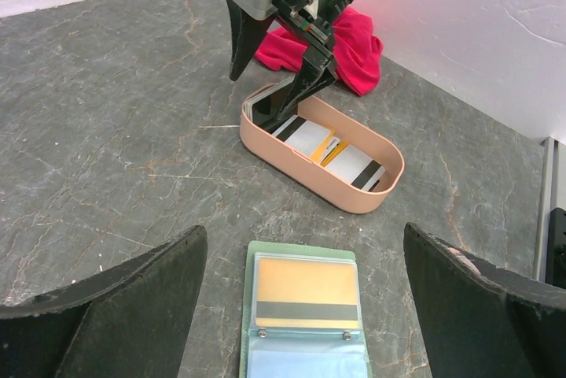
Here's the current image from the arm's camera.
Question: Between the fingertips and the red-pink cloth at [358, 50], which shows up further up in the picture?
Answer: the red-pink cloth at [358, 50]

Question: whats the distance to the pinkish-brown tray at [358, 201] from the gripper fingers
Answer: 0.21 metres

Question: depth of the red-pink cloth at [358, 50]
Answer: 0.49 metres

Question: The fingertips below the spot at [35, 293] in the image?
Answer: no

